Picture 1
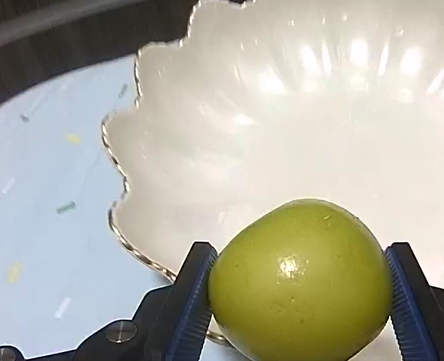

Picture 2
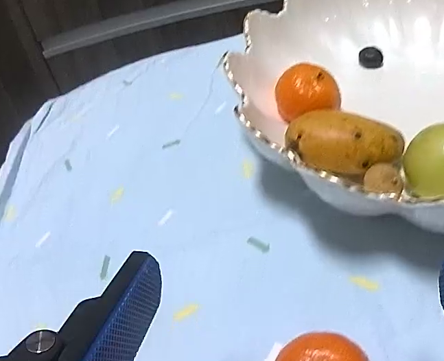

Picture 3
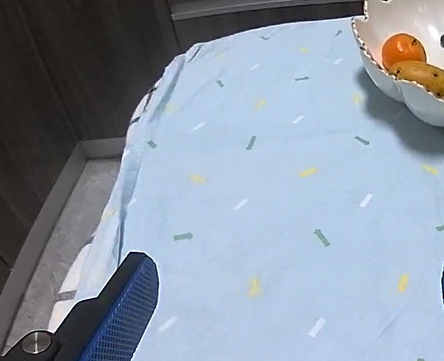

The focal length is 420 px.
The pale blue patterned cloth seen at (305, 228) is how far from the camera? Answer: 29.8cm.
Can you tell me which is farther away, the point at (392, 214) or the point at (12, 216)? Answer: The point at (12, 216).
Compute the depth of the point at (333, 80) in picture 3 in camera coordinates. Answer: 42.4cm.
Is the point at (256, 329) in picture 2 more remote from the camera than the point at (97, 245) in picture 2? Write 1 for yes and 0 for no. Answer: 0
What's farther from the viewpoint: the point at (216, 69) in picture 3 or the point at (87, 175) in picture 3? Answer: The point at (87, 175) in picture 3.
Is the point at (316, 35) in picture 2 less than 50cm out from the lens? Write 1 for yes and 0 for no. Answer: 1
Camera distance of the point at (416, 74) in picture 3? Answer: 32.5cm.
